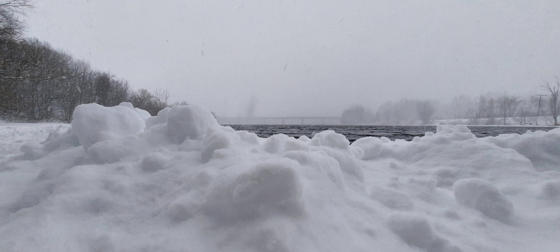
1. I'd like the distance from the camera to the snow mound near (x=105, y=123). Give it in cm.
88.3
